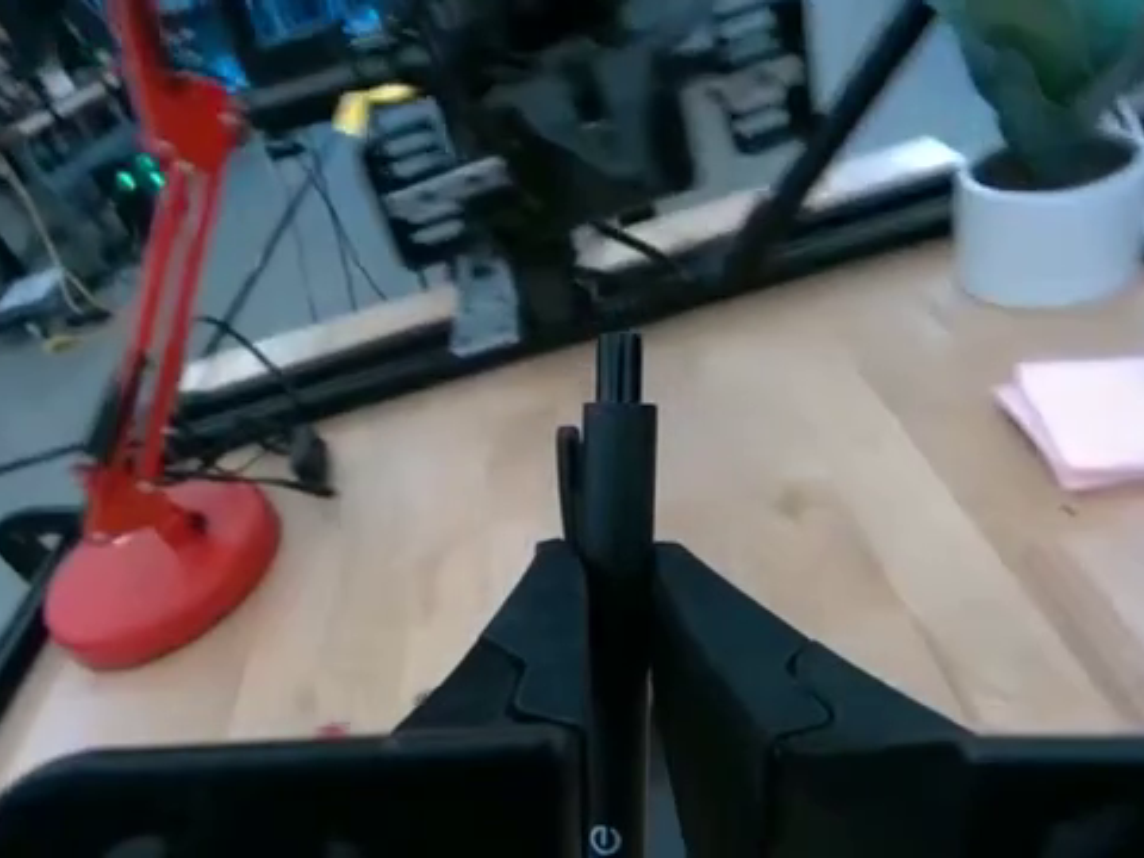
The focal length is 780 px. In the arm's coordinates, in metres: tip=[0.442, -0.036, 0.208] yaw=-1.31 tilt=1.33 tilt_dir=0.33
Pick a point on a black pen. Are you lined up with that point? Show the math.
Black pen: at (611, 511)
Spot straight below the gripper: (619, 572)
Error right in the picture ≈ 0.002 m
Error up in the picture ≈ -0.003 m
Picture right, in the arm's axes = (cos(yaw), sin(yaw)) = (cos(-1.31), sin(-1.31)) = (0.258, -0.966)
Picture up, in the arm's axes = (-sin(yaw), cos(yaw)) = (0.966, 0.258)
Move = error right × picture right + error up × picture up = 0.002 × (0.258, -0.966) + (-0.003) × (0.966, 0.258) = (-0.002, -0.003) m
Goal = tip + move = (0.442, -0.036) + (-0.002, -0.003) = (0.440, -0.039) m
Length of the move = √((-0.002)² + (-0.003)²) = 0.004 m
Lined up (within 0.02 m)? 0.004 < 0.02, so yes
